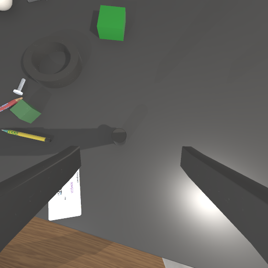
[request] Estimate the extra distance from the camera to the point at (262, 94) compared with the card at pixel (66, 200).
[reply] 6.0 centimeters.
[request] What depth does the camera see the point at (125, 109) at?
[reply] About 27.3 centimeters.
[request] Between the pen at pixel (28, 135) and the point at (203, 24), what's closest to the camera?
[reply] Should be the pen at pixel (28, 135).
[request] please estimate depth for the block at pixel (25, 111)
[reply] Close to 23.7 centimeters.
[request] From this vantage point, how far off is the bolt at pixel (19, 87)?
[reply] 26.6 centimeters, roughly.
